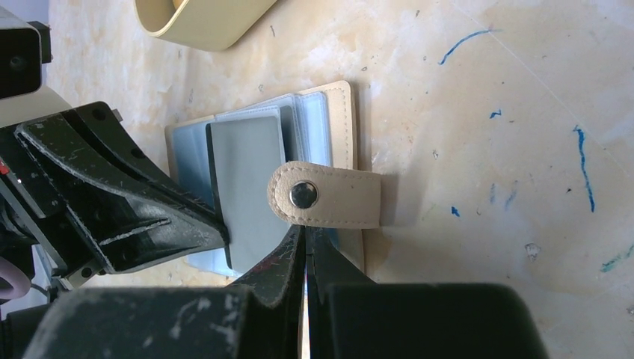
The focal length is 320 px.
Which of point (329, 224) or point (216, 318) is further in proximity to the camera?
point (329, 224)

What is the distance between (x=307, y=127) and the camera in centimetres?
15.3

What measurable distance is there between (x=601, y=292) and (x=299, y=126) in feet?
0.407

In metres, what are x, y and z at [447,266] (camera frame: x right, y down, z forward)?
(0.047, 0.031, 0.117)

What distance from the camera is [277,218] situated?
0.533 feet

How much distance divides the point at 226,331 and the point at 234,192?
15.6cm

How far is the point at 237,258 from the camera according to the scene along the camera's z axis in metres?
0.185

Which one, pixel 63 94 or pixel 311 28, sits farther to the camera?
pixel 63 94

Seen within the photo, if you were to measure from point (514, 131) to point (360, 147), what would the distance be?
0.058 metres

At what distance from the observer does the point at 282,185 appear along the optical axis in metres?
0.112

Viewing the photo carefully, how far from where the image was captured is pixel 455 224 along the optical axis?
0.115 m

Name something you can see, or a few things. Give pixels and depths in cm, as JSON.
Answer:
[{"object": "holder", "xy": [340, 112], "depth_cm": 14.3}]

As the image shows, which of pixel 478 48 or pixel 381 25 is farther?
pixel 381 25

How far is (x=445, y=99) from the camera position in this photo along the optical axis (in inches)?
4.58

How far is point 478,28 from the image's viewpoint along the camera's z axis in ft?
0.357

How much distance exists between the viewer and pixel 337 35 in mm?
147

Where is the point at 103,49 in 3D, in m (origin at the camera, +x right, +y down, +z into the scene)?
(-0.237, -0.147, 0.355)

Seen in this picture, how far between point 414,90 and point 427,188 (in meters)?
0.038
